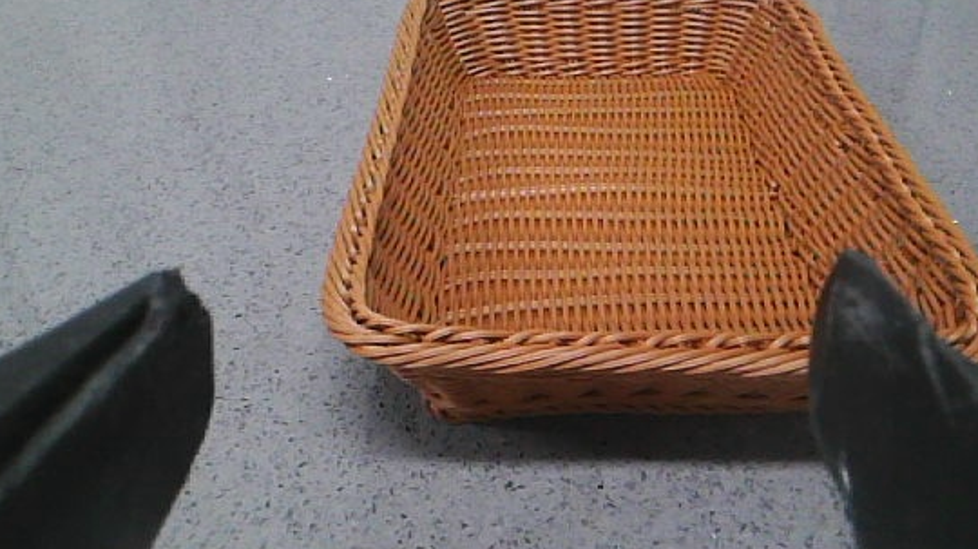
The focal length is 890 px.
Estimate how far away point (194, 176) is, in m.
0.497
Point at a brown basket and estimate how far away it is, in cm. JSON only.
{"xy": [620, 173], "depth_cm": 48.5}
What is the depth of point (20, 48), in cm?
63.3
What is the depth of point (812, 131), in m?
0.457
